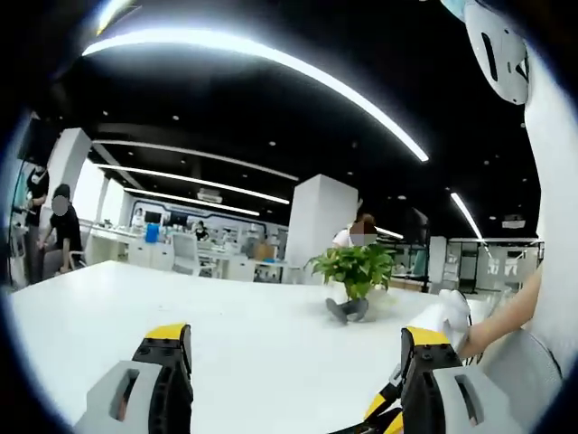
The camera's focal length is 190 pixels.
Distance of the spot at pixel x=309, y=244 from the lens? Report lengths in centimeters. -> Somewhere near 344.1 centimeters.
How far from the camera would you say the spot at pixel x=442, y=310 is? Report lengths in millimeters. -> Around 158 millimeters.
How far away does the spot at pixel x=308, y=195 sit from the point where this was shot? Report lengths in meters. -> Around 3.765 meters.
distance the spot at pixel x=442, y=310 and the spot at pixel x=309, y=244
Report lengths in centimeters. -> The distance is about 328.3 centimeters.
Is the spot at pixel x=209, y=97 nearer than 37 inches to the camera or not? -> nope
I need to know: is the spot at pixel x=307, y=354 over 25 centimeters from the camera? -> yep
